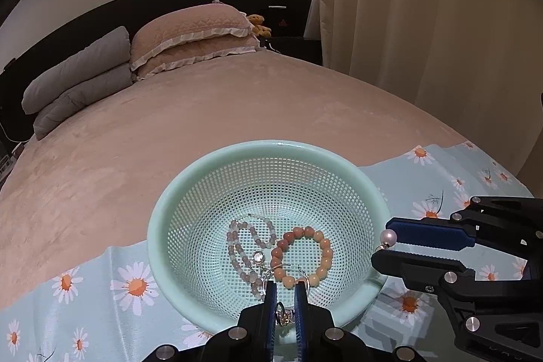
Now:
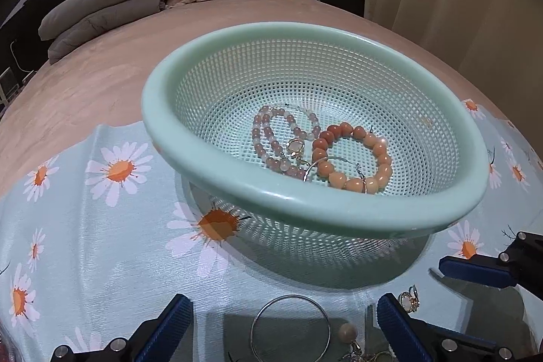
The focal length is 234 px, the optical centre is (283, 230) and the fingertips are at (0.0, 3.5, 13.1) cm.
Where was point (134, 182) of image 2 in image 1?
[150, 296]
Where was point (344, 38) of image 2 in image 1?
[292, 149]
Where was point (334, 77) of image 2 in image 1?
[287, 178]
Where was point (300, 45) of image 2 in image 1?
[259, 162]
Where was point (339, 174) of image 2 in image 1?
[289, 278]
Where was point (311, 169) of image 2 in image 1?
[270, 273]
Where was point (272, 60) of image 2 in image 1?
[237, 177]
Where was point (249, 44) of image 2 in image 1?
[218, 170]
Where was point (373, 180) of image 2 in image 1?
[315, 275]
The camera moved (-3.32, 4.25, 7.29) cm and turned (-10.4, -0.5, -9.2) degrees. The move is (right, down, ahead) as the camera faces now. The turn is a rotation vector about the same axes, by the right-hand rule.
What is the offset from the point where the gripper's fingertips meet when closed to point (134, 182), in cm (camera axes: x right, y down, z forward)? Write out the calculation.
In image 1: (150, 296)
Lens distortion: too large to triangulate
Depth ≈ 14.1 cm
Right of the camera ≈ -10.7 cm
Down from the camera ≈ -3.5 cm
From the fingertips = (right, down, depth) - fingertips = (-10.7, -3.5, 14.1) - (0.0, 3.5, 13.1) = (-10.7, -7.0, 1.0) cm
Would closing now pinch that exact spot? no
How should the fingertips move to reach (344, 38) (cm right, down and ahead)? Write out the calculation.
In image 1: (292, 149)
Lens distortion: too large to triangulate
Depth ≈ 15.1 cm
Right of the camera ≈ 5.5 cm
Down from the camera ≈ -17.3 cm
From the fingertips = (right, down, depth) - fingertips = (5.5, -17.3, 15.1) - (0.0, 3.5, 13.1) = (5.5, -20.8, 2.0) cm
Would closing now pinch that exact spot? no
